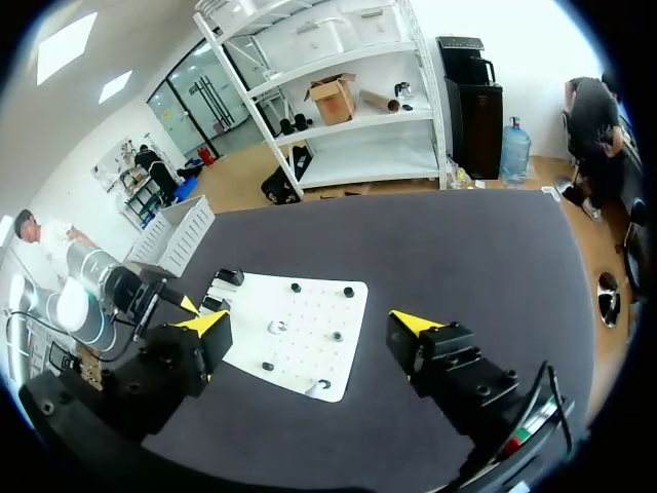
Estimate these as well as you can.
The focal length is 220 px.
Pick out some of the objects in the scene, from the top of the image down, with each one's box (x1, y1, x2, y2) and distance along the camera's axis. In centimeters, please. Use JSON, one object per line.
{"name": "cardboard box", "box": [304, 73, 356, 125], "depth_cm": 103.6}
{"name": "cardboard tube", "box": [359, 89, 400, 113], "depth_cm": 104.8}
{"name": "white metal shelf", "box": [274, 96, 433, 146], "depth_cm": 112.0}
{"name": "white metal shelf", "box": [300, 140, 439, 189], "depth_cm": 137.9}
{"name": "red fire extinguisher", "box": [197, 147, 216, 165], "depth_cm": 384.2}
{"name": "white plastic bin", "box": [127, 195, 215, 277], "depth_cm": 64.7}
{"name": "white pegboard", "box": [207, 273, 368, 403], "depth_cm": 26.6}

